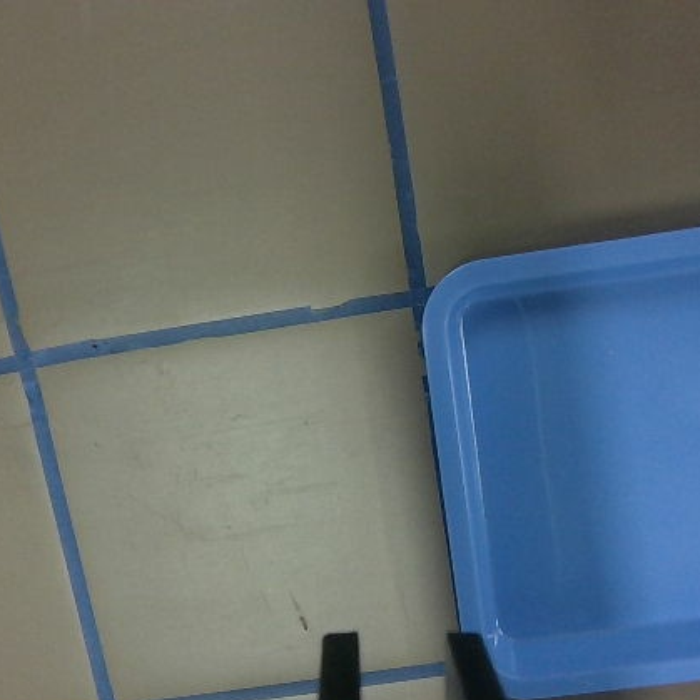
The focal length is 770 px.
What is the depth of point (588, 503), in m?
0.47
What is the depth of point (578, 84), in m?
0.43
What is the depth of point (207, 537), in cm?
49.1
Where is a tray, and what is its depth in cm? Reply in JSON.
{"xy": [625, 560], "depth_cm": 48.1}
